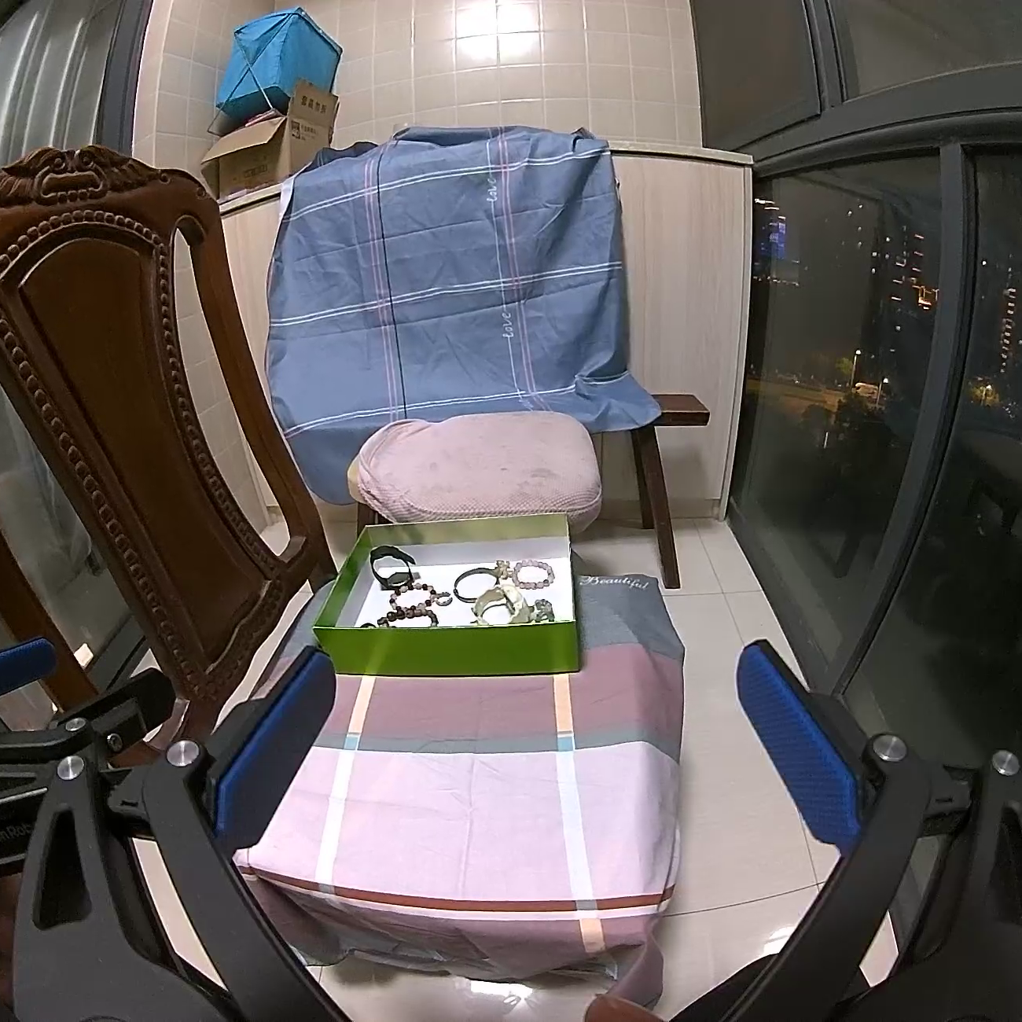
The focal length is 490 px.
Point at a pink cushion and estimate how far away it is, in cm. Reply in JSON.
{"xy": [476, 468], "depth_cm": 73.6}
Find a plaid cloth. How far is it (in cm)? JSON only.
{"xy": [468, 795], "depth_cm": 36.1}
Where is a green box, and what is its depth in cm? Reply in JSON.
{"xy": [453, 653], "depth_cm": 46.3}
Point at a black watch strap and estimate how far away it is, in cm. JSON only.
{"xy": [391, 568], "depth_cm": 63.9}
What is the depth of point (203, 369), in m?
1.157
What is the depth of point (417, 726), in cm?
42.7
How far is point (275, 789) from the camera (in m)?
0.069
